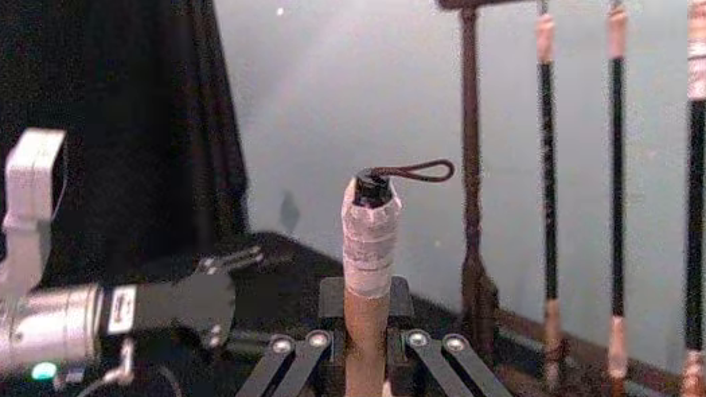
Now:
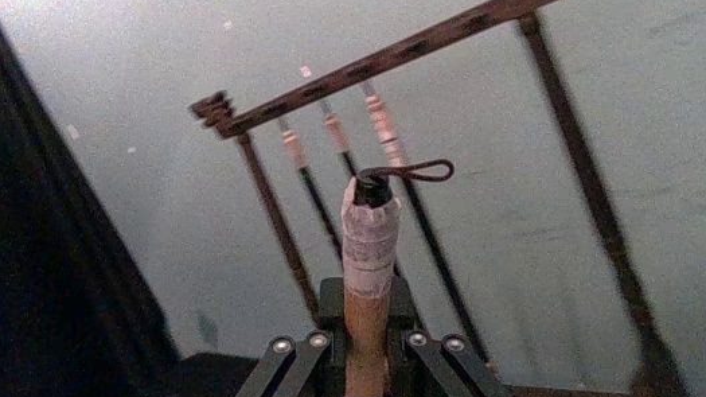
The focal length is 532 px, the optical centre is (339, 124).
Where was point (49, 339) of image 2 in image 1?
[140, 167]
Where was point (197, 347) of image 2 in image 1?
[269, 226]
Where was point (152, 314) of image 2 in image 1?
[238, 180]
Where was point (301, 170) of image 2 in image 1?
[544, 65]
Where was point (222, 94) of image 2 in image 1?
out of view
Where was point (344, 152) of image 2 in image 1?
[618, 58]
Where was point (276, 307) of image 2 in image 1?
hidden
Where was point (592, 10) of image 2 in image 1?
out of view
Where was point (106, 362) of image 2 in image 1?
[182, 208]
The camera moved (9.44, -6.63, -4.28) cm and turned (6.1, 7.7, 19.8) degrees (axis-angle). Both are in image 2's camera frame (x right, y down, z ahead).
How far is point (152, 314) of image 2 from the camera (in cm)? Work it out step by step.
In image 1: (238, 180)
Lens distortion: small
Without the rotation = (238, 180) rotated by (-6.1, -7.7, -19.8) degrees = (197, 285)
Shift in x = 197 − 152 = 45 px
Pixels from centre = 197 − 339 = -142 px
Depth = (focal length × move right − pixels from centre × move ahead) / shift = (532 × 9.44 − (-142) × (-4.28)) / 45 = (5022.08 − 607.76) / 45 = 4414.32 / 45 = 98.1 cm
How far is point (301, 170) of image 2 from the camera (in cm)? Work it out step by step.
In image 1: (544, 65)
Lens distortion: small
Without the rotation = (544, 65) rotated by (-6.1, -7.7, -19.8) degrees = (444, 71)
Shift in x = 444 − 301 = 143 px
Pixels from centre = 444 − 339 = 105 px
Depth = (focal length × move right − pixels from centre × move ahead) / shift = (532 × 9.44 − 105 × (-4.28)) / 143 = (5022.08 − (-449.4)) / 143 = 5471.48 / 143 = 38.3 cm
